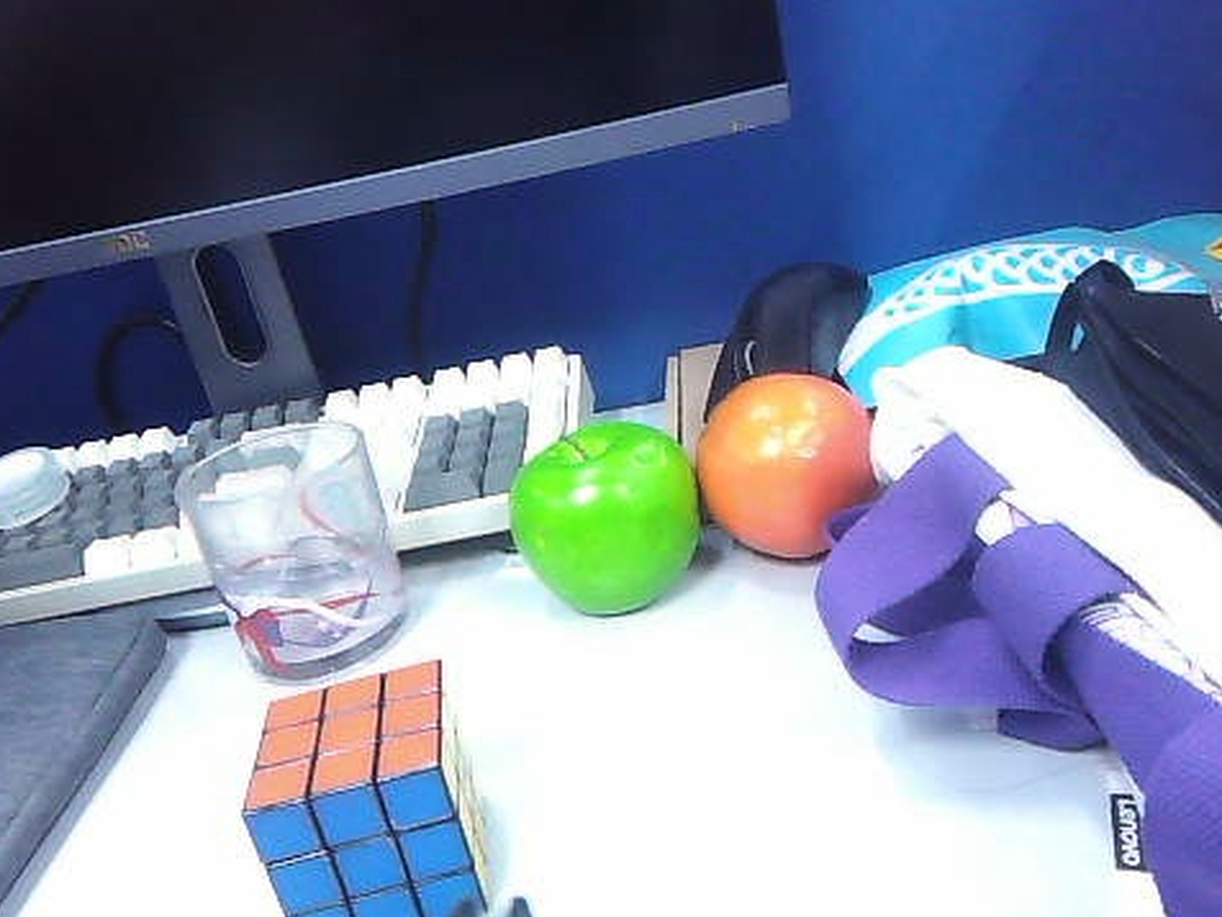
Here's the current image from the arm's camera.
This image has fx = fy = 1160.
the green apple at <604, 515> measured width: 8 cm
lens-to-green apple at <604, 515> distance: 46 cm
